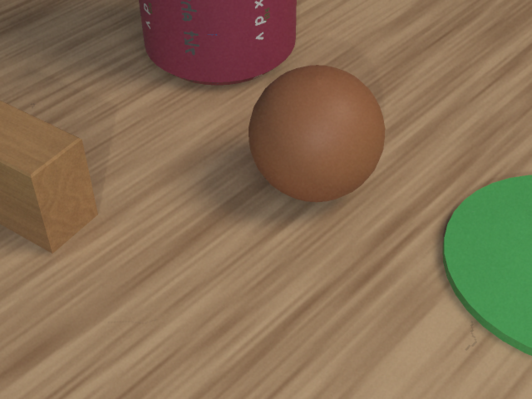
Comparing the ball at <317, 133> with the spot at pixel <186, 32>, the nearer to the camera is the ball at <317, 133>.
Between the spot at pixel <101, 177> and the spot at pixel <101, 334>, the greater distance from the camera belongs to the spot at pixel <101, 177>.
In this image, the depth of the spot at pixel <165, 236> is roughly 321 millimeters.
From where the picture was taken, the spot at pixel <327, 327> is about 288 millimeters away.
